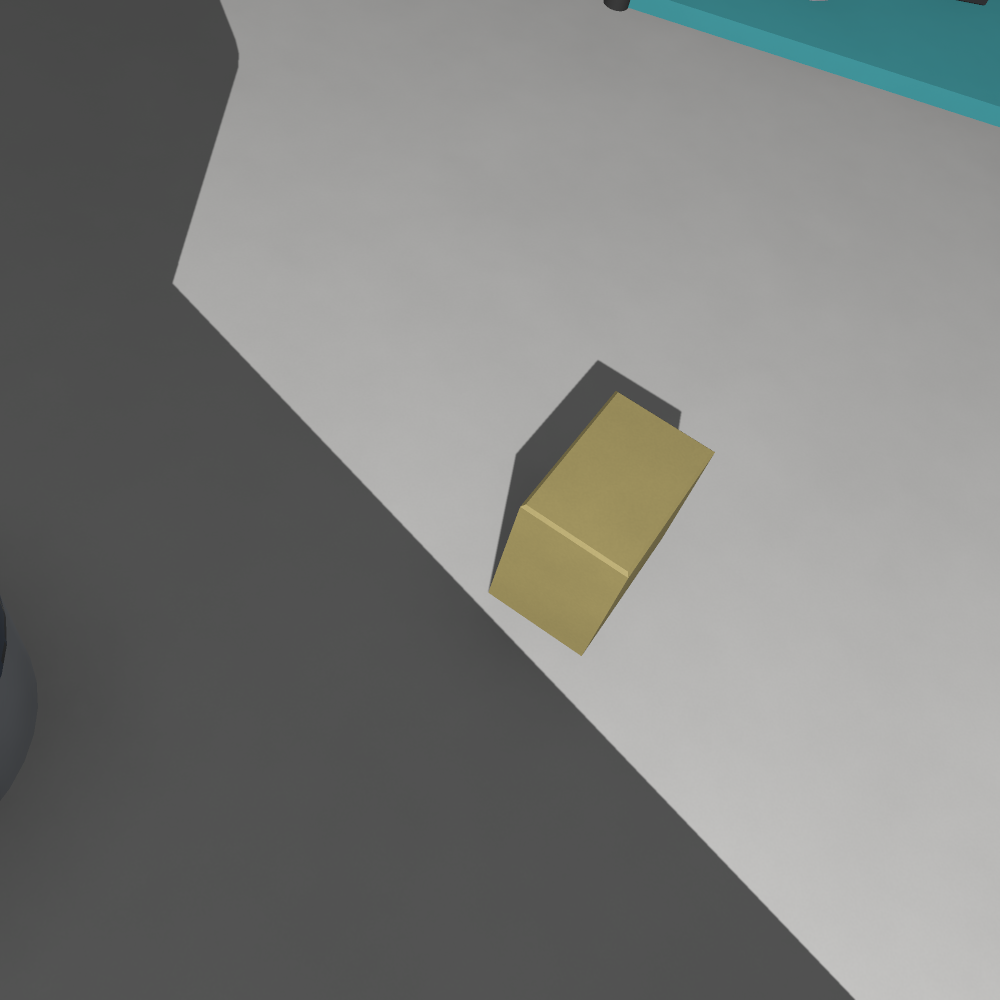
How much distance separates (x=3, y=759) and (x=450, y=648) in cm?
12.5

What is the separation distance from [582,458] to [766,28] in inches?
14.03

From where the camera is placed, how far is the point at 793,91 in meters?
0.521

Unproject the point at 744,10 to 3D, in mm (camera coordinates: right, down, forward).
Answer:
(131, -262, 536)

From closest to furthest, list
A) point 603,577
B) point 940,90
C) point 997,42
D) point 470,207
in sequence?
point 603,577, point 470,207, point 940,90, point 997,42

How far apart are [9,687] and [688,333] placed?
27.8cm

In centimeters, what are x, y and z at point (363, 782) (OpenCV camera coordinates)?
(-3.8, 7.9, 28.2)

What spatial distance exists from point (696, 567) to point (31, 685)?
0.686 feet

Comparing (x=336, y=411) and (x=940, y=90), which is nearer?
(x=336, y=411)

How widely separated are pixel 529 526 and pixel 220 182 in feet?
0.716

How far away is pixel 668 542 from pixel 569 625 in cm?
6.0

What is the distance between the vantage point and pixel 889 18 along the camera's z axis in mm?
562

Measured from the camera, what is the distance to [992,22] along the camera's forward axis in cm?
58.2

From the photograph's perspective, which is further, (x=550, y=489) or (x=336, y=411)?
(x=336, y=411)

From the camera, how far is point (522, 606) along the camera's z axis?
1.034 ft

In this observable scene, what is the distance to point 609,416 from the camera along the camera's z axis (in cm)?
30.3

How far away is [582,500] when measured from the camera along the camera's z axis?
0.284m

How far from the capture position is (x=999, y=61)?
1.830ft

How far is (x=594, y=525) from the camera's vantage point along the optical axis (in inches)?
11.02

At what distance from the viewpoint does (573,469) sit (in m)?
0.289

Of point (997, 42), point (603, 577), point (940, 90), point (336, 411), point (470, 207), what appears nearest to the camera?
point (603, 577)

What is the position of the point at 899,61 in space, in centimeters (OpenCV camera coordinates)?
(21.4, -23.5, 53.7)

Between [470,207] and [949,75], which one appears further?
[949,75]
